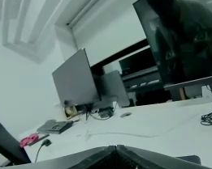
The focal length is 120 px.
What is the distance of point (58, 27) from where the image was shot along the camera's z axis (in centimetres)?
129.9

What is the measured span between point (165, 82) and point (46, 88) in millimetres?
1798

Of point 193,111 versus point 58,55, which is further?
point 58,55

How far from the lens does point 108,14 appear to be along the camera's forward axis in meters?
0.989

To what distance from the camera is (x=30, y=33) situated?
157.1 centimetres

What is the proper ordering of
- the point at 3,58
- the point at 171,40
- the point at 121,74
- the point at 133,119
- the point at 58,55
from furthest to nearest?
the point at 3,58 → the point at 58,55 → the point at 121,74 → the point at 133,119 → the point at 171,40

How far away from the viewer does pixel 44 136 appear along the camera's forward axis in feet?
2.339

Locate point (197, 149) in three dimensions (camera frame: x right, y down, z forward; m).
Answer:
(0.200, 0.145, 0.211)

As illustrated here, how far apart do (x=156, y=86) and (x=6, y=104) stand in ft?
6.101

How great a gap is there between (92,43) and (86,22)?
244mm

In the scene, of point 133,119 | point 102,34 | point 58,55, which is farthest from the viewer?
point 58,55

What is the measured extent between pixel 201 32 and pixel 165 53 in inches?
5.40

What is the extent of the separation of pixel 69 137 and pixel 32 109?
1364 mm

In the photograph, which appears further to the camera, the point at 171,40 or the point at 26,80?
the point at 26,80

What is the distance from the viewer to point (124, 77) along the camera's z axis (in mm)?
1144

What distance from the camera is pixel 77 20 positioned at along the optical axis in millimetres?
1277

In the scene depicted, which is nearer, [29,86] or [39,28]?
[39,28]

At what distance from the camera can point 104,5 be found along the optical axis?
99.4cm

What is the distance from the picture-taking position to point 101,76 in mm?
813

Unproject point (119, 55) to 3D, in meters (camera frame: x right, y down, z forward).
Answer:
(0.117, -0.268, 1.099)

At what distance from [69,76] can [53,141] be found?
49.4cm

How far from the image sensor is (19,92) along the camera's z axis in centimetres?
156.4

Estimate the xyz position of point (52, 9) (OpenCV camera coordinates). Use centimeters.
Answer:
(-61.9, -85.8, 123.1)
